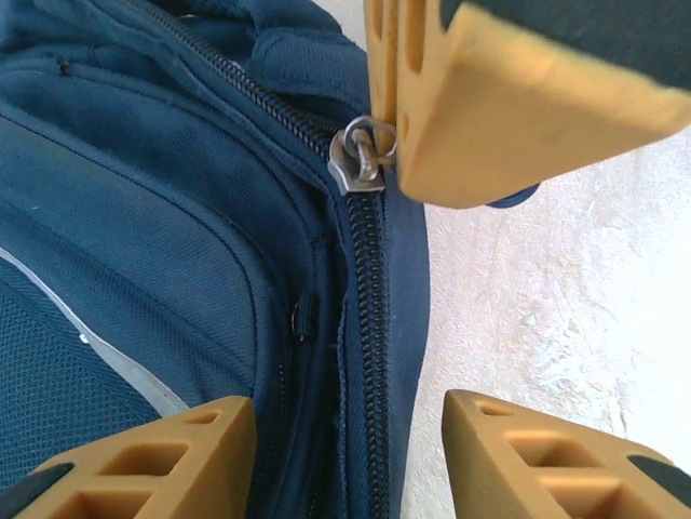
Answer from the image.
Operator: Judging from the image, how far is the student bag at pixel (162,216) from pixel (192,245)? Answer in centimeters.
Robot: 1.3 centimeters.
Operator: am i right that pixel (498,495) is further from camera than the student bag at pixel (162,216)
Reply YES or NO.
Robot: NO.
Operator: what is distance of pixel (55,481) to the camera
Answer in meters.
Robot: 0.060 meters.
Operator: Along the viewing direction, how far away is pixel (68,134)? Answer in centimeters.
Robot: 13.2 centimeters.
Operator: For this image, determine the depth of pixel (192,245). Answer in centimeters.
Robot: 11.3 centimeters.
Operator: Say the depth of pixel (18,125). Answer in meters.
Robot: 0.139 meters.
